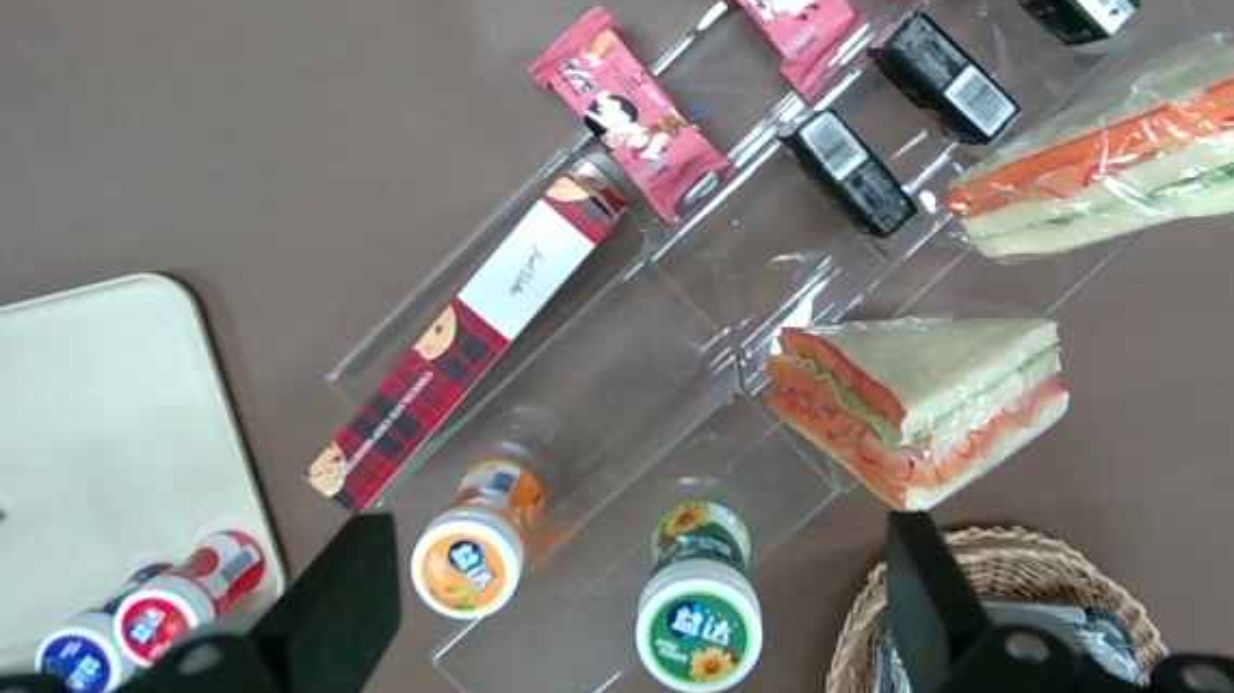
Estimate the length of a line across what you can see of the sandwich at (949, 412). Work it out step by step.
Actual span ≈ 14.1 cm
Endpoints: (787, 420), (1066, 407)
Span in the image = √((1066 - 787)² + (420 - 407)²) = 279 px
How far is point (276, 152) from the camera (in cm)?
56.7
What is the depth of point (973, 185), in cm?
39.2
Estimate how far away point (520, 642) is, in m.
0.609
